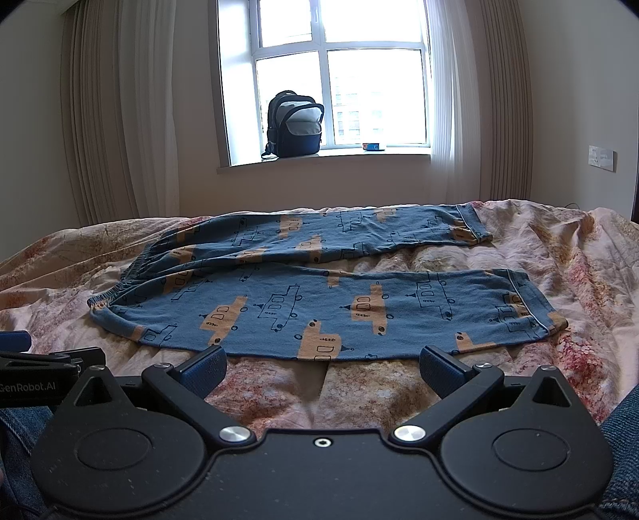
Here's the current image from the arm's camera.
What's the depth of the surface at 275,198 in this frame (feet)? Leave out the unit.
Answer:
5.9
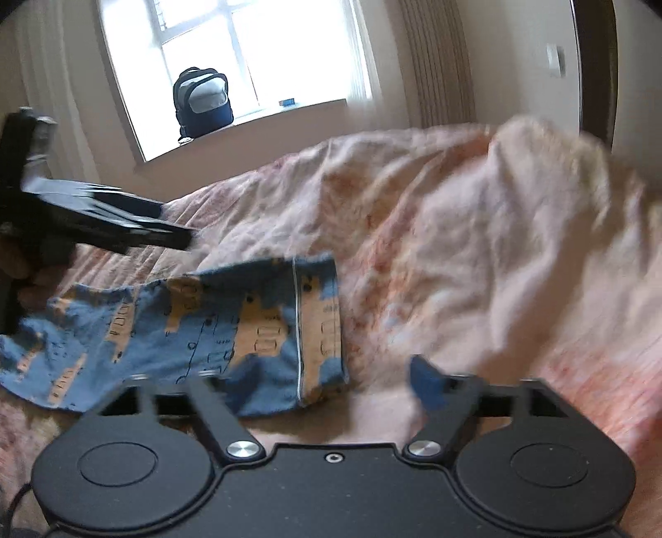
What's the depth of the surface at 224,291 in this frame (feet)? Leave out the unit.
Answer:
0.9
